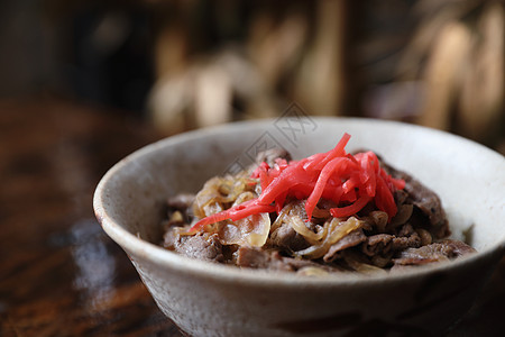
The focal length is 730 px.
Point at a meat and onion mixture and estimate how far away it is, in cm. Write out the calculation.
Position in the image: (313, 217)
Edge pixels: (167, 217), (446, 219)
Size in pixels = √((446 - 167)² + (219 - 217)²) = 279 px
Physical size ≈ 10.3 cm
Depth = focal length × physical size / size in pixels = 730 × 10.3 / 279 = 26.9 cm
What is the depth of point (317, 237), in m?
0.26
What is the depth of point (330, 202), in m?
0.27
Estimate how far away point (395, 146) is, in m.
0.34
